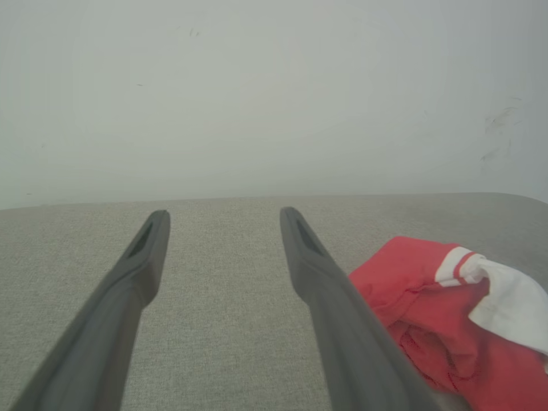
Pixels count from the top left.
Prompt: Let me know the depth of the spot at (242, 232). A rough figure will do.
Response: Looks like 38 centimeters.

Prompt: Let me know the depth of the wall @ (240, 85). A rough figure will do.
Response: Looks like 54 centimeters.

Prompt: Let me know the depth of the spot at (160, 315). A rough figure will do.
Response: Looks like 25 centimeters.

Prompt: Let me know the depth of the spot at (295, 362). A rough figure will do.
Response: Looks like 23 centimeters.

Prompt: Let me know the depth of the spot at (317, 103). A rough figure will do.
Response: Looks like 60 centimeters.

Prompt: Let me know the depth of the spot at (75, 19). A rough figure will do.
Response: Looks like 42 centimeters.

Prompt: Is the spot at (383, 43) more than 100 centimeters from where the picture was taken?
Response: no

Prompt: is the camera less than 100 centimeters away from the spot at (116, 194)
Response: yes

